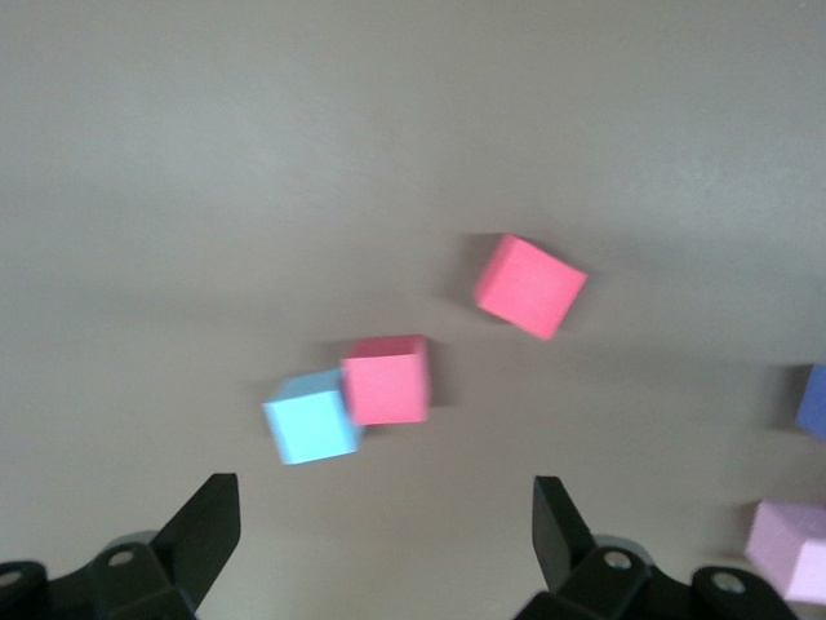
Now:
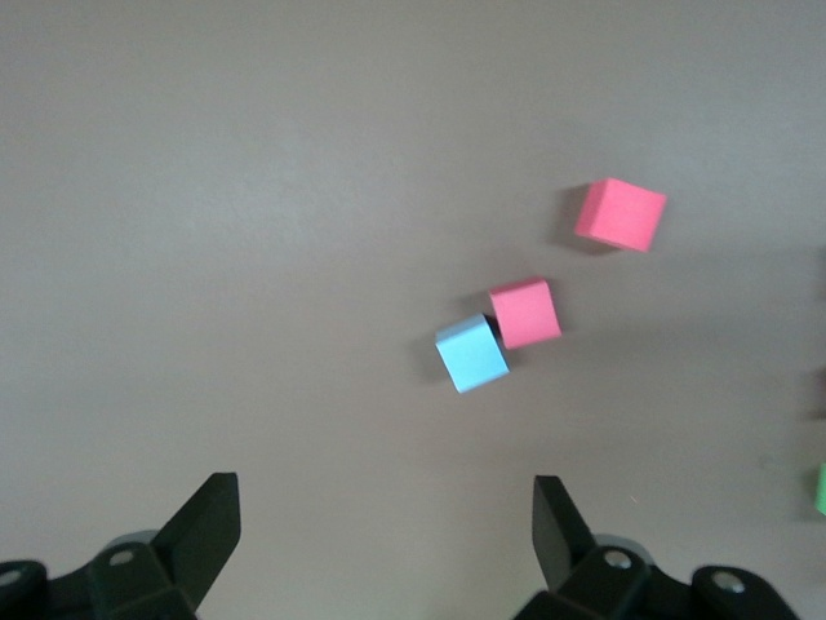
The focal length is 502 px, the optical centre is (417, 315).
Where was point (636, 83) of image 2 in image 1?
[586, 118]
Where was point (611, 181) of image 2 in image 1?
[519, 244]
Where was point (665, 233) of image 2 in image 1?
[586, 313]
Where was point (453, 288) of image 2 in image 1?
[315, 329]
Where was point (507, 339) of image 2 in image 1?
[357, 411]
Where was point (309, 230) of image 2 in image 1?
[144, 223]
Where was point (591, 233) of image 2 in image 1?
[483, 303]
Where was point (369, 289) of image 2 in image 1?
[212, 311]
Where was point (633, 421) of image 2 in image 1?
[507, 523]
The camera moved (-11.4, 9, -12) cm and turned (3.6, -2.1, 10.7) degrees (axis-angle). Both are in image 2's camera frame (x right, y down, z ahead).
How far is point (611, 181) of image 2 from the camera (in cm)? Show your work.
In image 1: (519, 244)
Lens distortion: small
With the camera's turn undone = (519, 244) rotated by (-3.6, 2.1, -10.7) degrees = (525, 256)
Disparity in x = 525 - 611 = -86 px
Pixels from centre = 525 - 417 = 108 px
Depth = (focal length * move right - pixels from centre * move ahead) / disparity = (502 * (-11.4) - 108 * (-12)) / (-86) = (-5722.8 - (-1296)) / (-86) = -4426.8 / (-86) = 51.5 cm
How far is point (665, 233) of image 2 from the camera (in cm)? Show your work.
In image 1: (586, 313)
Lens distortion: small
With the camera's turn undone = (586, 313) rotated by (-3.6, 2.1, -10.7) degrees = (606, 311)
Disparity in y = 311 - 233 = 78 px
Pixels from centre = 311 - 315 = -4 px
Depth = (focal length * move down - pixels from centre * move ahead) / disparity = (502 * 9 - (-4) * (-12)) / 78 = (4518 - 48) / 78 = 4470 / 78 = 57.3 cm
